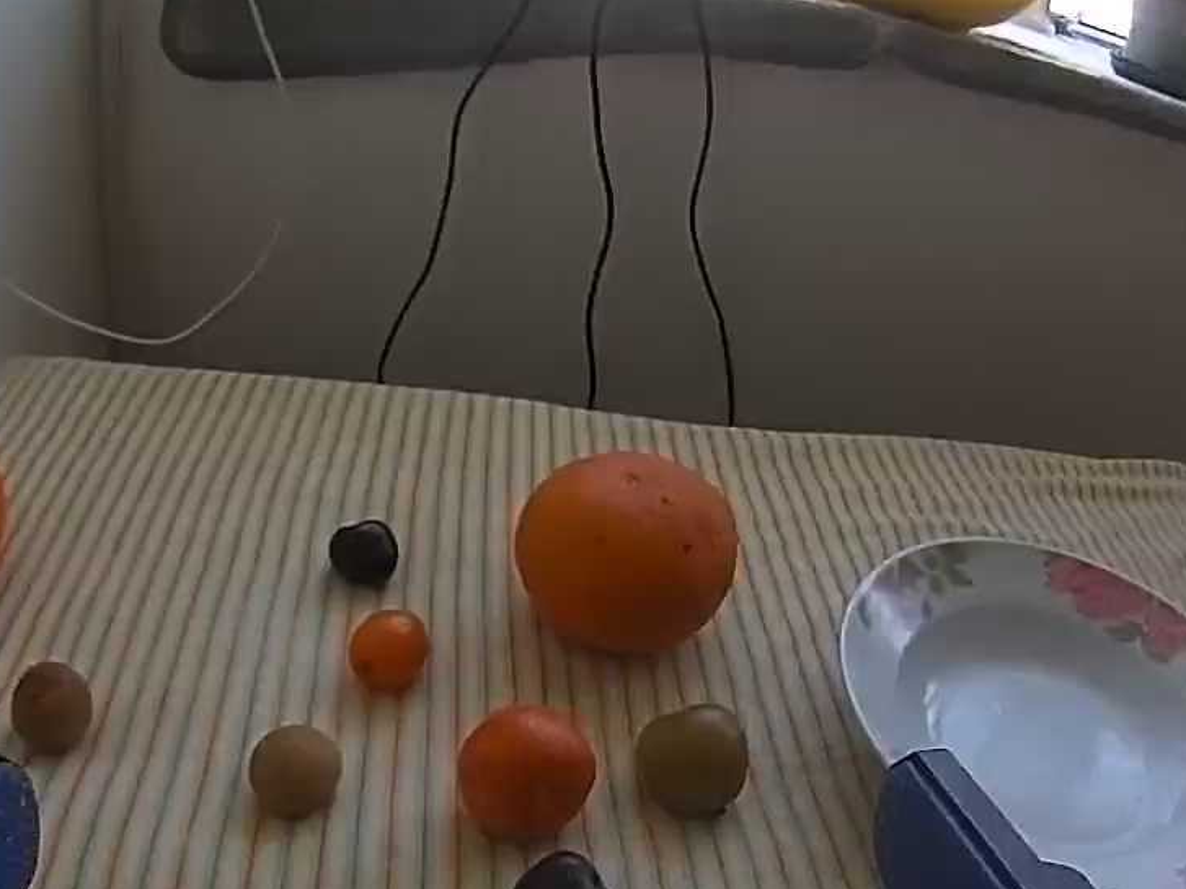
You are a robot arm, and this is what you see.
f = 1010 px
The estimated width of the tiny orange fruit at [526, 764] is 1.4in.
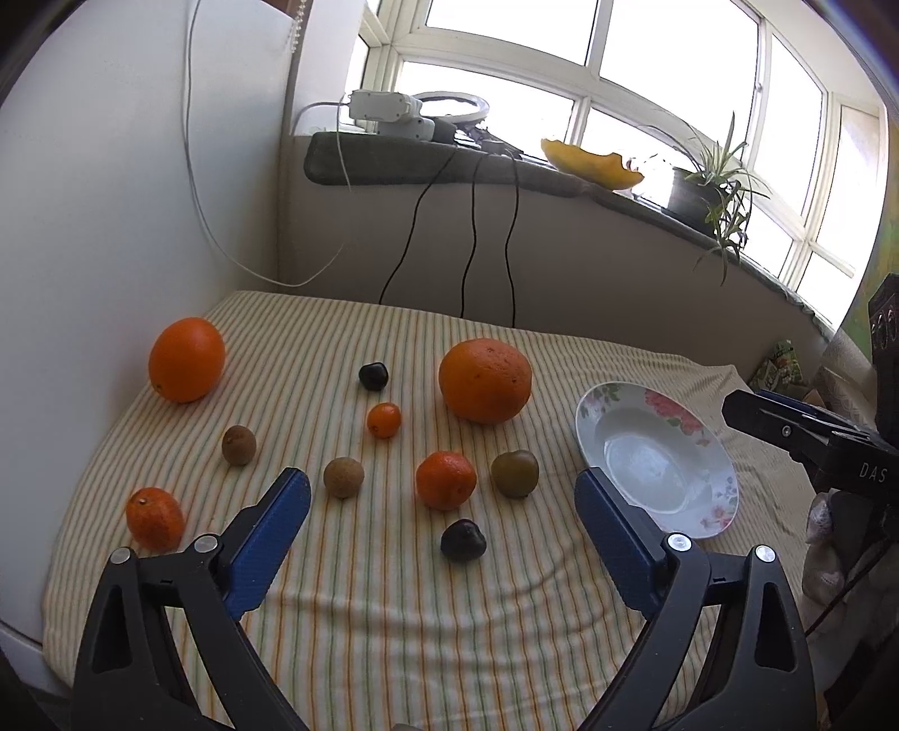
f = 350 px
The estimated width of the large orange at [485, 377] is 2.8in.
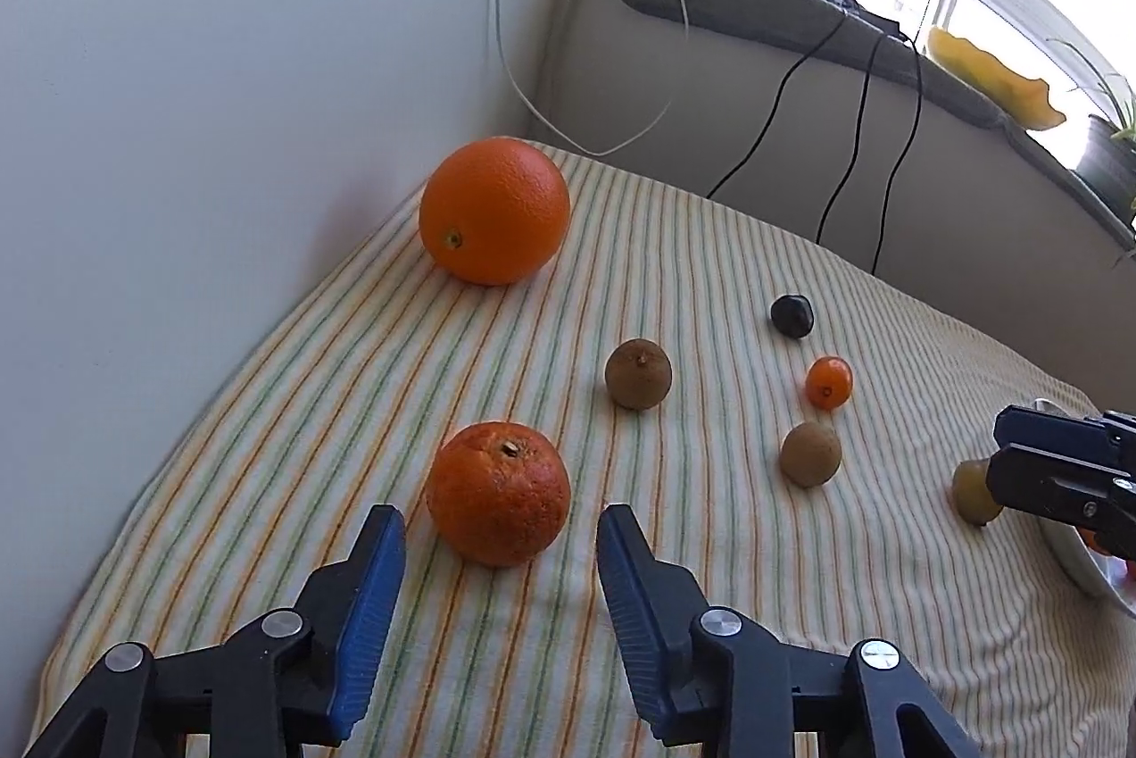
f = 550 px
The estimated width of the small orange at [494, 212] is 2.4in.
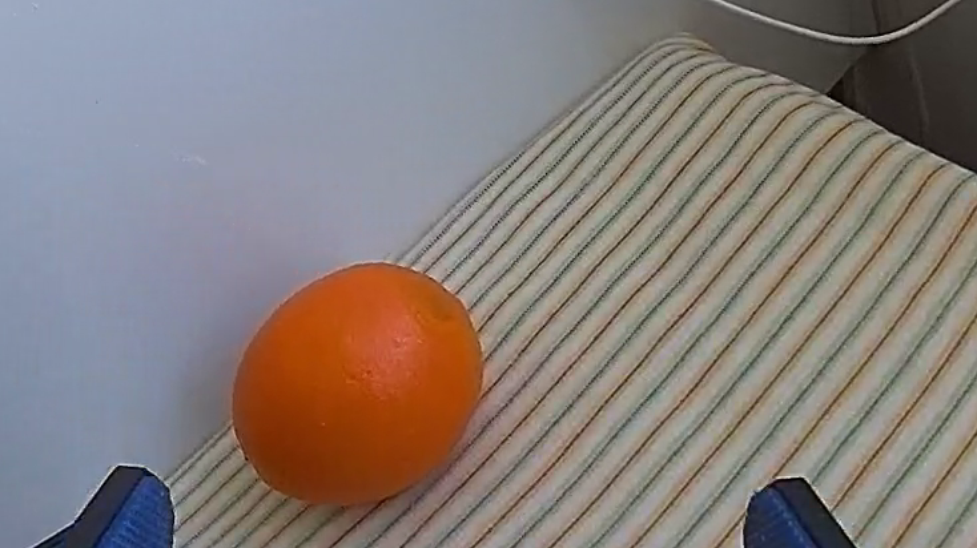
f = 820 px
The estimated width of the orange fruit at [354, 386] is 2.8in.
